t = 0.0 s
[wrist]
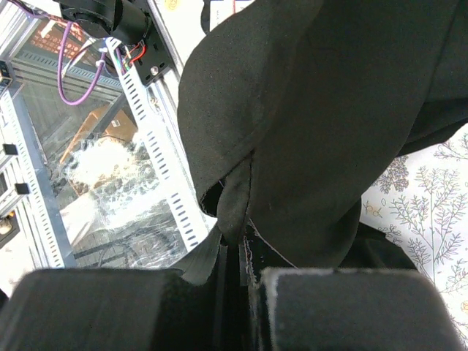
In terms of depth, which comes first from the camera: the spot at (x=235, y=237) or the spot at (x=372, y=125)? spot at (x=235, y=237)
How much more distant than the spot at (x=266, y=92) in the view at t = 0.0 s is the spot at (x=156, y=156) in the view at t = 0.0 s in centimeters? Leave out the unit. 39.3
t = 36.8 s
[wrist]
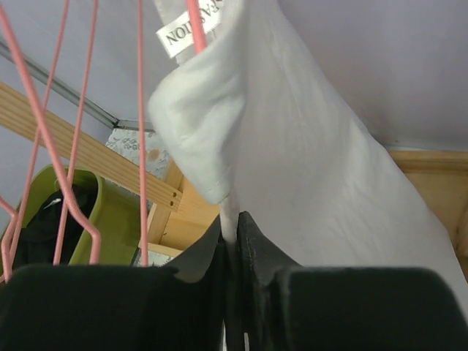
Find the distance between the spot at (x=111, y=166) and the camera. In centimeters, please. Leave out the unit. 48.6
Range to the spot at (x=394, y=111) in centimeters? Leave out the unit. 41.7
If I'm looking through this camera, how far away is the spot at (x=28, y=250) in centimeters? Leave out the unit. 52.1
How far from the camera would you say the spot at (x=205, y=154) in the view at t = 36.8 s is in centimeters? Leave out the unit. 9.6
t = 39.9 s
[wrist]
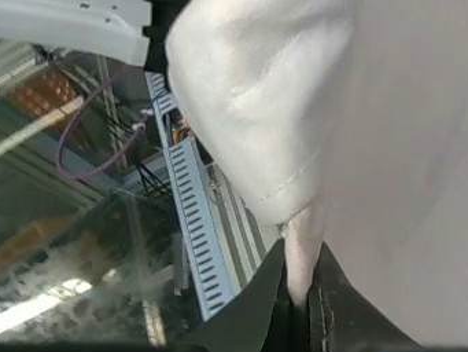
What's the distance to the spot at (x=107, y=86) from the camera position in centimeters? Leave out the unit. 82.1
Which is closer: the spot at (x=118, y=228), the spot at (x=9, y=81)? spot at (x=118, y=228)
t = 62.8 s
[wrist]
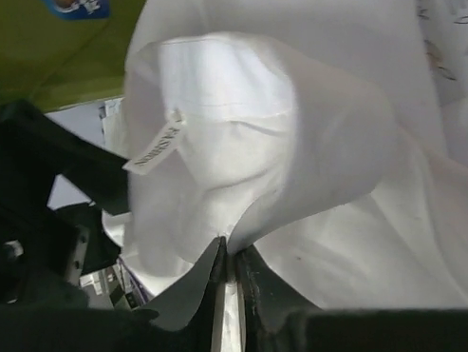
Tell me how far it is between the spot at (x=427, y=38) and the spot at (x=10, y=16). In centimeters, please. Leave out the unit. 23.5
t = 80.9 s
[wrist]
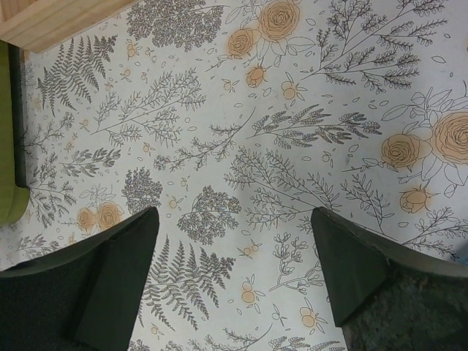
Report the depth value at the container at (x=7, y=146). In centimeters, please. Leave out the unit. 38.3
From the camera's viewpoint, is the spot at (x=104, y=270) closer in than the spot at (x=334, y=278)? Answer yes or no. yes
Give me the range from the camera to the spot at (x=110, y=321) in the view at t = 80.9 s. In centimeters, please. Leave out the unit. 9.5
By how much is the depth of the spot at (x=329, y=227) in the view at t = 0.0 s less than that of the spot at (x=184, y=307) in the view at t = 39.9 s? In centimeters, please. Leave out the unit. 33.5
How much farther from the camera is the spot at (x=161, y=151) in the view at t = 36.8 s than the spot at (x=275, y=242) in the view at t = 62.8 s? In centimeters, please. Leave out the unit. 56.7
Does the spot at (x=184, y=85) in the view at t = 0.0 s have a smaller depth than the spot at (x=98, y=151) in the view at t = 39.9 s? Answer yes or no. yes
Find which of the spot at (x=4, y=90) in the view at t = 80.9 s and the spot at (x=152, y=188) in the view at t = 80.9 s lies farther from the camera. spot at (x=4, y=90) in the view at t = 80.9 s
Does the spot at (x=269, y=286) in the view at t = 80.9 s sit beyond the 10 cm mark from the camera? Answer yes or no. yes
